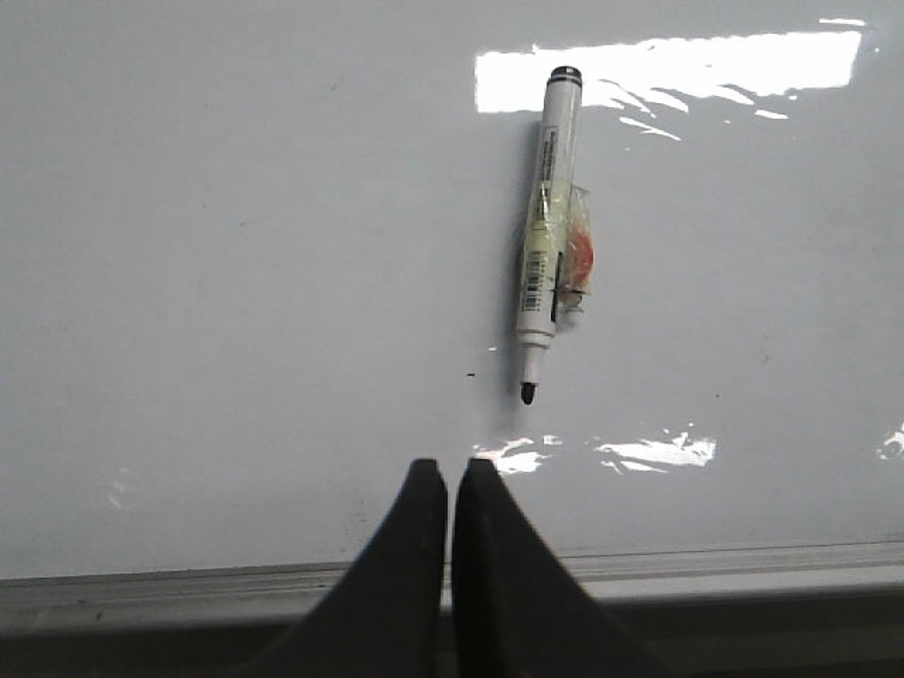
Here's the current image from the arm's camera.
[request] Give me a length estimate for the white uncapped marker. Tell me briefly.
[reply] Approximately 13.2 cm.
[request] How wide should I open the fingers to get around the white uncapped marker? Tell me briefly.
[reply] roughly 1.6 cm
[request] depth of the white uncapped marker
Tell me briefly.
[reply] Somewhere near 26.3 cm.
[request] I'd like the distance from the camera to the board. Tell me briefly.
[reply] Somewhere near 27.7 cm.
